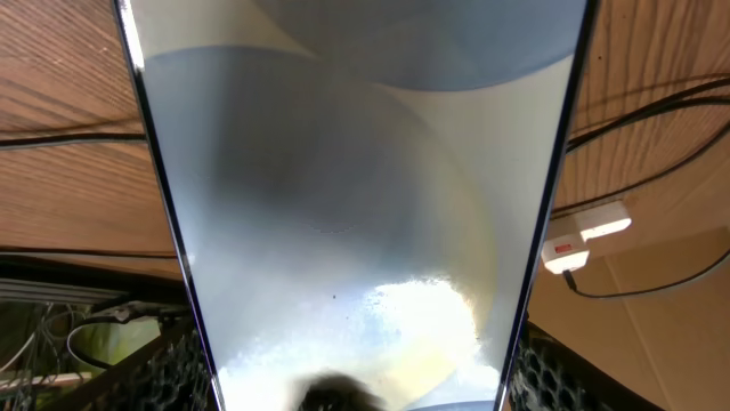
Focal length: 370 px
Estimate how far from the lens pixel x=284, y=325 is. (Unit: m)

0.086 m.

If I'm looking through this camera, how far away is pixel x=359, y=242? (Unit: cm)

7.6 cm.

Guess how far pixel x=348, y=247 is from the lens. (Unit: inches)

3.0 in.

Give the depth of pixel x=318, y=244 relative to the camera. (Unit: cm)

7.7 cm.

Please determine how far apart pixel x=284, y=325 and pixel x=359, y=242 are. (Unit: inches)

1.1 in.

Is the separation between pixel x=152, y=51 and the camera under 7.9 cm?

Yes.

